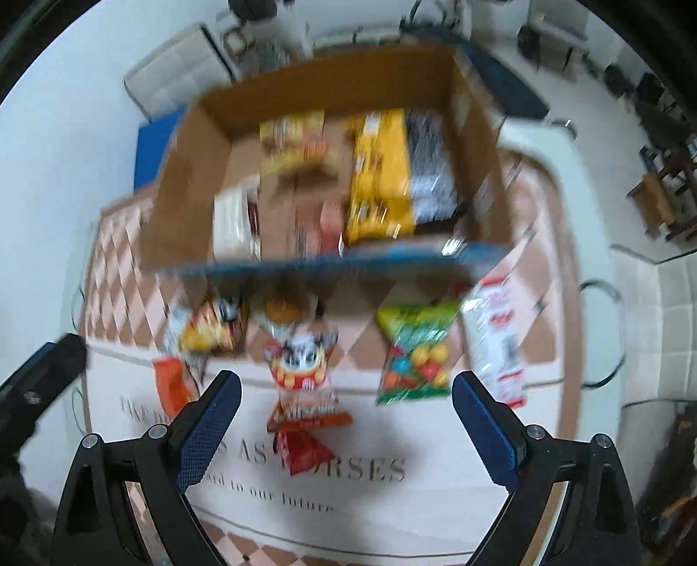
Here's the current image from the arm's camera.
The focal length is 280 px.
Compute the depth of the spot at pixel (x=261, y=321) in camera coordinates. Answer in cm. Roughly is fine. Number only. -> 32
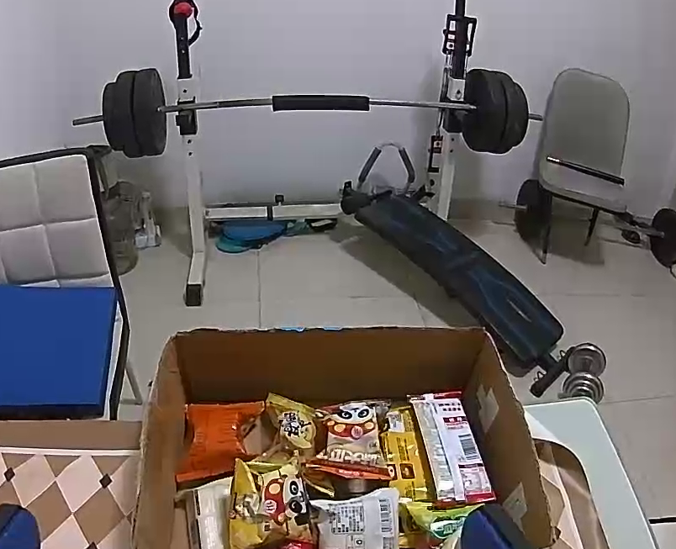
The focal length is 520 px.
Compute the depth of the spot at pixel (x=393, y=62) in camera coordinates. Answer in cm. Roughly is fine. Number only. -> 204
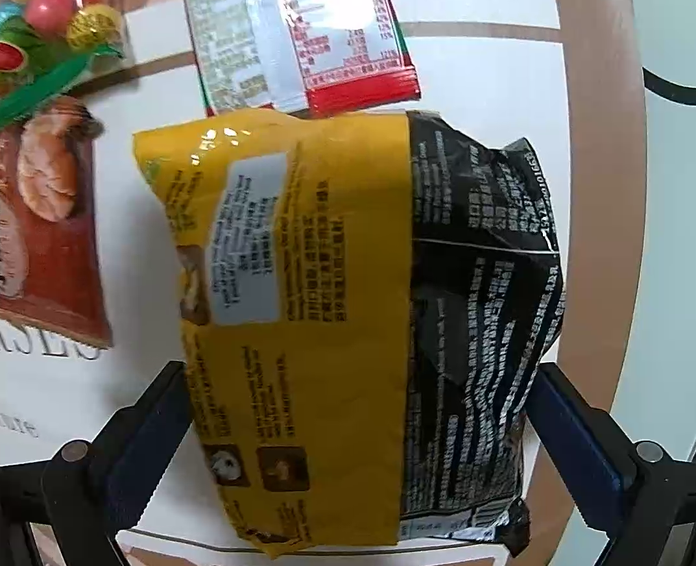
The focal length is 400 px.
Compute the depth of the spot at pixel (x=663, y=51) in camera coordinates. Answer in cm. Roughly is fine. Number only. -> 11
